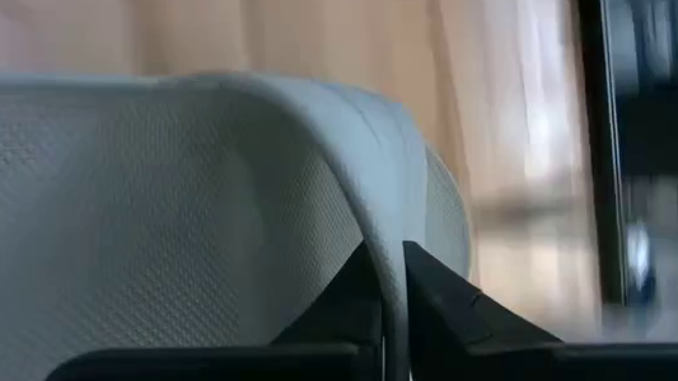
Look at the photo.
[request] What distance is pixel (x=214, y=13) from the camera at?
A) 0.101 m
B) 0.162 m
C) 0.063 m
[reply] B
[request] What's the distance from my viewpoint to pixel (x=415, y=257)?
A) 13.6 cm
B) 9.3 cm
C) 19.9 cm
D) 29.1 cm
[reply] B
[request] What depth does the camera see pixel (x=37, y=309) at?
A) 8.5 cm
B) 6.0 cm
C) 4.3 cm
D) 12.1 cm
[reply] D
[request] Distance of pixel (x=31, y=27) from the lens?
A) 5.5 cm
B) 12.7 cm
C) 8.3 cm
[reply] B
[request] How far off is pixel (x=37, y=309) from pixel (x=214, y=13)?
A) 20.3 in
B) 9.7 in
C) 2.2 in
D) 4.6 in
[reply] D
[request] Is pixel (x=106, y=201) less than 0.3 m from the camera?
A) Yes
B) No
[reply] A
